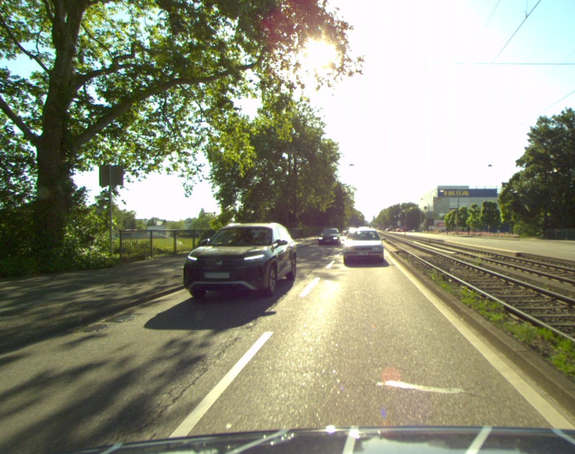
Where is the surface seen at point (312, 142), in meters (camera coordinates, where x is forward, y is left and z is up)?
(45.18, -3.35, 9.63)

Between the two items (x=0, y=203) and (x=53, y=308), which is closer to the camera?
(x=53, y=308)

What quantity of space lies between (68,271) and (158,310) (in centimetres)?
552

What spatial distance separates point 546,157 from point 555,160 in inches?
65.3

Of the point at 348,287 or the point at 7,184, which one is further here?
the point at 7,184

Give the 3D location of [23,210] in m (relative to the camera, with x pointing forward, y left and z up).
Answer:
(15.90, 9.09, 0.58)

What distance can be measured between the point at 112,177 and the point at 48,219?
3.37 metres

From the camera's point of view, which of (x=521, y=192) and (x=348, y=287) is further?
(x=521, y=192)

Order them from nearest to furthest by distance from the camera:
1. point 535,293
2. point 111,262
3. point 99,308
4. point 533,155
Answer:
point 99,308, point 535,293, point 111,262, point 533,155

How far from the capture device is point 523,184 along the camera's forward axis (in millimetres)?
49219

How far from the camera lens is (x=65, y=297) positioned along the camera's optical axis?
9556 millimetres

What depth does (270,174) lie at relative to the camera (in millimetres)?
46678

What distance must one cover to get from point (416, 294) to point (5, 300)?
891cm

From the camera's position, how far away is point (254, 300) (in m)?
9.20

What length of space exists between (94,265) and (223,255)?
6530 mm

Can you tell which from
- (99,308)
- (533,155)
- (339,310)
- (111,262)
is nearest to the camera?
(339,310)

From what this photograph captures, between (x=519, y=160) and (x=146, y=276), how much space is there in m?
51.0

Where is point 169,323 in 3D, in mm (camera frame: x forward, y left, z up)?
(7428, 1975, -1704)

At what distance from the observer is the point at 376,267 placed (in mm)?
16009

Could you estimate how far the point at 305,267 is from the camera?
52.4ft

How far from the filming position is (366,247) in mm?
17263

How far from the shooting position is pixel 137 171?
795 inches

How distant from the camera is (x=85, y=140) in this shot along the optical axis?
1456cm
